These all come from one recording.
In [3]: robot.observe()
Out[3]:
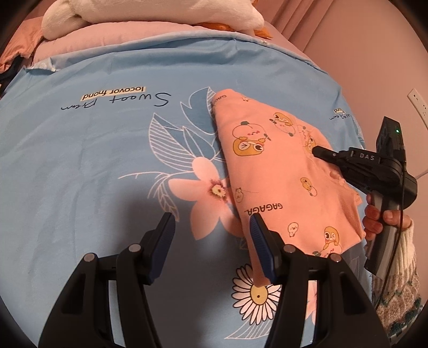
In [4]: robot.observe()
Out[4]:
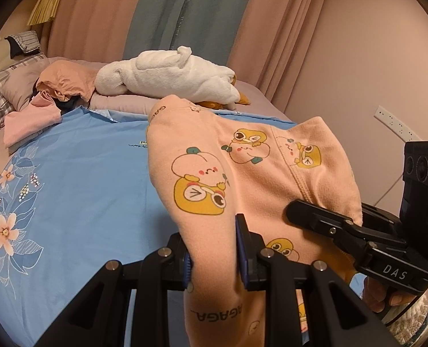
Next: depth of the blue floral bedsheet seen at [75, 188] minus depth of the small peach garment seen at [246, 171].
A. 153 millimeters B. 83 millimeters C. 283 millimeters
A
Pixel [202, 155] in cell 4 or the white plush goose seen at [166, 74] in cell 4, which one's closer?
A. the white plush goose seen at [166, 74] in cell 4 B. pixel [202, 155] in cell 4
B
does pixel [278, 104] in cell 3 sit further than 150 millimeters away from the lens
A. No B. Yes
B
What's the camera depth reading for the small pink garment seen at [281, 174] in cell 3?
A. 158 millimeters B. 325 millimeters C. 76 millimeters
A
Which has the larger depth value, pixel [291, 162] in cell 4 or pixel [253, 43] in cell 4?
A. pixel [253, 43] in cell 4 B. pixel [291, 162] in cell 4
A
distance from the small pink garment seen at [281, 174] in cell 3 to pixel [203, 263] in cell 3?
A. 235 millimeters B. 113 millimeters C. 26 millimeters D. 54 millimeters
B
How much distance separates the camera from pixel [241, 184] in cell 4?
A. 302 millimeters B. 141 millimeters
B
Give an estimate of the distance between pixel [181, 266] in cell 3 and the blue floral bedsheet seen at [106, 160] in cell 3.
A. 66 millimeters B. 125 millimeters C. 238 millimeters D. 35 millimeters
B
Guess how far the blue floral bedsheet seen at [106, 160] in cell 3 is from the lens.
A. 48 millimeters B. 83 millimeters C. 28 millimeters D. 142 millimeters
D
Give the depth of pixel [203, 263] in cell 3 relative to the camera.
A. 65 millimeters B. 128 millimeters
B
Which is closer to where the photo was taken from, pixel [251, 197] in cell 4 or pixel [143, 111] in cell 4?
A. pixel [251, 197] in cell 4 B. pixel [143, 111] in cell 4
A
